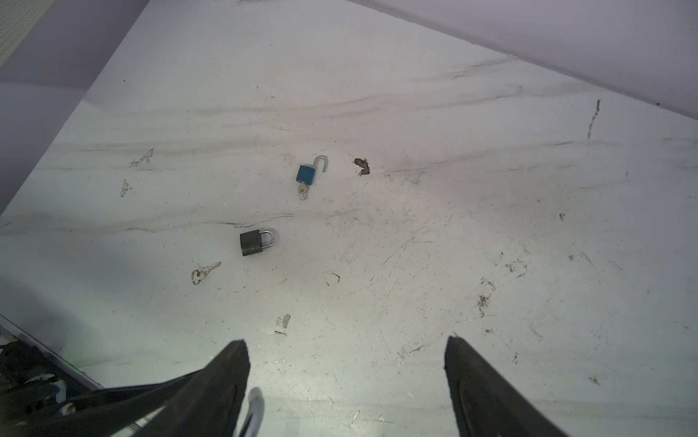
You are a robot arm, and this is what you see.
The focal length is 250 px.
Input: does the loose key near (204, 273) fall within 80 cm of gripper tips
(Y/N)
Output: Y
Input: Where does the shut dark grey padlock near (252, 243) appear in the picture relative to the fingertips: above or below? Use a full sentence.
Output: The shut dark grey padlock near (252, 243) appears above the fingertips in the picture.
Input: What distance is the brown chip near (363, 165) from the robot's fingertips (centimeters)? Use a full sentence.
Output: The separation between the fingertips and the brown chip near (363, 165) measures 32 cm.
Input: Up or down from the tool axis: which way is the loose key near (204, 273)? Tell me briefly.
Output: Shift down.
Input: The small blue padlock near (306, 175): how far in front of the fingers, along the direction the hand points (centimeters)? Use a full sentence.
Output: Along where the gripper points, the separation between its tips and the small blue padlock near (306, 175) is 31 cm.
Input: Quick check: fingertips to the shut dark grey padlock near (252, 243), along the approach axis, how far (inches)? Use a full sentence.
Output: The axial distance from the jaws to the shut dark grey padlock near (252, 243) is 10 in.
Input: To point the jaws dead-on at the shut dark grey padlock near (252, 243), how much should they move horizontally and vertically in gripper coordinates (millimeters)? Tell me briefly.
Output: Shift 134 mm to the left and 116 mm down.
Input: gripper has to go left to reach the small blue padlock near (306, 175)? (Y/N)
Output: Y
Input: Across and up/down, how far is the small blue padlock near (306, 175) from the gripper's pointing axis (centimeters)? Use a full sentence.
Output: It's 6 cm to the left and 4 cm down in the gripper's frame.
